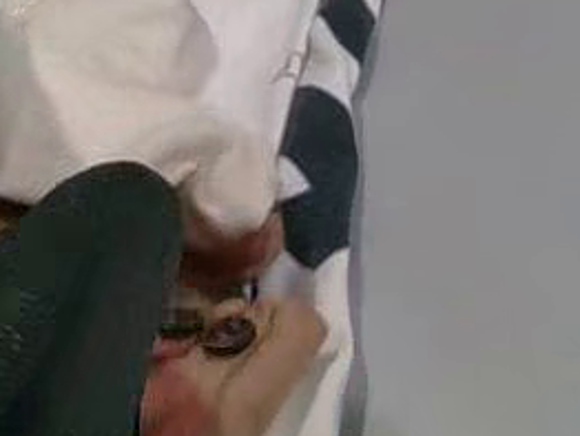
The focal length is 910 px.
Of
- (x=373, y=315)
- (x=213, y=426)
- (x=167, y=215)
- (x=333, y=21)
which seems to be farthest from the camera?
(x=333, y=21)

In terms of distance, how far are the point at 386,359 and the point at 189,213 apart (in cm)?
5.2

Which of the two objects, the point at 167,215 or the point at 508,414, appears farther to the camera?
the point at 508,414

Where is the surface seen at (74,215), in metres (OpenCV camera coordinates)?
(-0.020, 0.000, 0.084)

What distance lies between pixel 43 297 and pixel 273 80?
20.0cm

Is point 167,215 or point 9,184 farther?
point 9,184

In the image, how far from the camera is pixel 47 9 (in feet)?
0.877

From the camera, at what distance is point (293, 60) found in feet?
0.889

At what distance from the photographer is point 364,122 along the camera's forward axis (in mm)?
262

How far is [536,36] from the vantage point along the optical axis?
0.921 feet

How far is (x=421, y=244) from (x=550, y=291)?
0.111 ft

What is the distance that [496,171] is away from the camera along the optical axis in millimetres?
235

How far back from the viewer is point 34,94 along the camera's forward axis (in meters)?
0.167

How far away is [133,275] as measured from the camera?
3.30 inches

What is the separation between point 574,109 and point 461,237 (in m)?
0.061

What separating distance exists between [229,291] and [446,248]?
0.184 ft

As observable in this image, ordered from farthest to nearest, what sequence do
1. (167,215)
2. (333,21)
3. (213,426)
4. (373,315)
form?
1. (333,21)
2. (373,315)
3. (213,426)
4. (167,215)

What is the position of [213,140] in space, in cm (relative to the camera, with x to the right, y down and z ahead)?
(-1.6, -1.7, 19.7)

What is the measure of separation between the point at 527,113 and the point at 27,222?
19.5cm

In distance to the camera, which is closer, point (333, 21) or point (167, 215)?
point (167, 215)

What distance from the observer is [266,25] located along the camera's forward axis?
29.0cm

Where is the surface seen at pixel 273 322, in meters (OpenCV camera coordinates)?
(-0.003, 0.020, 0.180)

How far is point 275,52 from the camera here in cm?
27.8
